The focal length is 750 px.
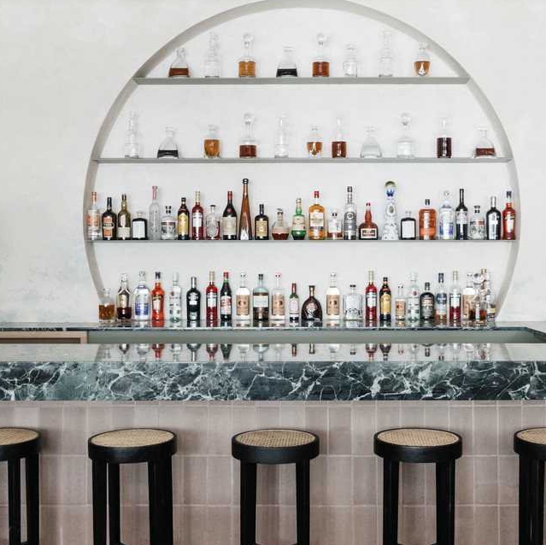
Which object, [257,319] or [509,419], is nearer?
[509,419]

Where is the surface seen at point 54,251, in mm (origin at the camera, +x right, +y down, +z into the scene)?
(-1275, -123, 4393)

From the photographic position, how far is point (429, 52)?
4.37 metres

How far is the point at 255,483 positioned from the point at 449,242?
95.2 inches

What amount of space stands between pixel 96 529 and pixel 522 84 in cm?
333

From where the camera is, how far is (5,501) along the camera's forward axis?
2762 millimetres

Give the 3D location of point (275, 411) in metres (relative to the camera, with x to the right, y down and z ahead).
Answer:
(0.01, 0.50, 2.71)

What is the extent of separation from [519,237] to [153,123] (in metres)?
2.26

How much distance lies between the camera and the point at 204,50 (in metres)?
4.47

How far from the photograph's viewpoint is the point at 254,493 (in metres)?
2.43

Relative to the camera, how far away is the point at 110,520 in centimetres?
255

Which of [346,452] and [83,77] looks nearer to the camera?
[346,452]

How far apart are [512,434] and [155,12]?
3070 millimetres

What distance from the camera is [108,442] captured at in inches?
98.8

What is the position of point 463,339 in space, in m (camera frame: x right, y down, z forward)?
(1.03, 0.36, 4.03)

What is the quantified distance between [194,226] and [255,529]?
2181 mm

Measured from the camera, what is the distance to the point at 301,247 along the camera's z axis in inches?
177

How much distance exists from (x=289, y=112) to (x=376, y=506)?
2.52 m

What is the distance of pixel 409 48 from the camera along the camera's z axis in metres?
4.43

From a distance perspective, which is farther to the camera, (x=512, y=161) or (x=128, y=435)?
(x=512, y=161)

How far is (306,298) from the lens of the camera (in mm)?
4475
